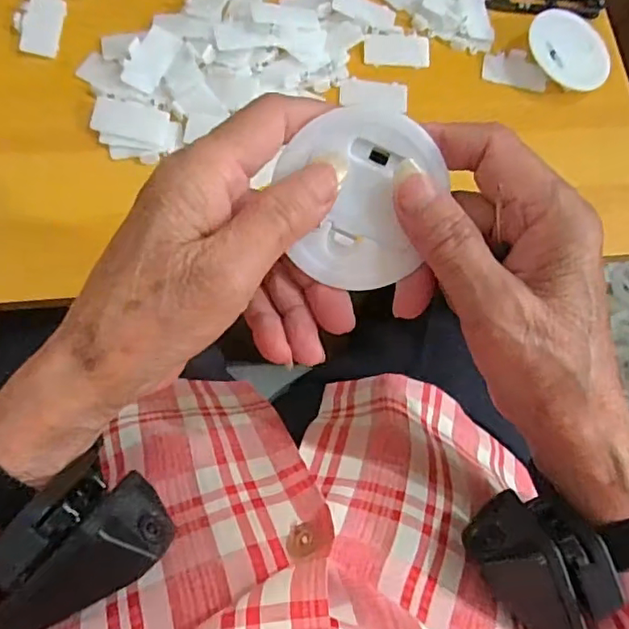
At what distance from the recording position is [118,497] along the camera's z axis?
19.5 cm

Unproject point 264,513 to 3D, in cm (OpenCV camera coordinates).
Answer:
(-2.0, 7.9, 23.0)

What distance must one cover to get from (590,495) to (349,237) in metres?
0.13

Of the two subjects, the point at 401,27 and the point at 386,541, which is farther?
the point at 401,27

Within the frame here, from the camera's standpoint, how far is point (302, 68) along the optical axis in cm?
39.5

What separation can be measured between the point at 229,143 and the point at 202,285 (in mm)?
51

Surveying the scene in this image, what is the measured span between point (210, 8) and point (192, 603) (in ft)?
1.21

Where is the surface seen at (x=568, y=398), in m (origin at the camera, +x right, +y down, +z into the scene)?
(0.088, 0.029, 0.200)

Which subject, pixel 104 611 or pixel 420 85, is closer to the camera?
pixel 104 611

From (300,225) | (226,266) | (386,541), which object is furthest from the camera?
(386,541)

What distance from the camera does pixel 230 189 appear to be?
197 mm

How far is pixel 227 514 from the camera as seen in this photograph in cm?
23.1

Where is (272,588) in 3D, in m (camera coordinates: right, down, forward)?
(-0.014, 0.090, 0.190)

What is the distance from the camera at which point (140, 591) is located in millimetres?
212

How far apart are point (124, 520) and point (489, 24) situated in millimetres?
417

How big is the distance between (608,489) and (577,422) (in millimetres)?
30

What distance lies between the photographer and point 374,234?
0.734 feet

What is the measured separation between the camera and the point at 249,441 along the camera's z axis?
0.890ft

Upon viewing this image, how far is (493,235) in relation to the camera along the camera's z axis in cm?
21.4

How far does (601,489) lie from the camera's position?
212 mm

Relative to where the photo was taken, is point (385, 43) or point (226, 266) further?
point (385, 43)

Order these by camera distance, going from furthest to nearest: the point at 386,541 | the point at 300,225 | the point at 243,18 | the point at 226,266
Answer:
the point at 243,18 > the point at 386,541 > the point at 300,225 > the point at 226,266

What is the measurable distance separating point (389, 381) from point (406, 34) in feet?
0.85
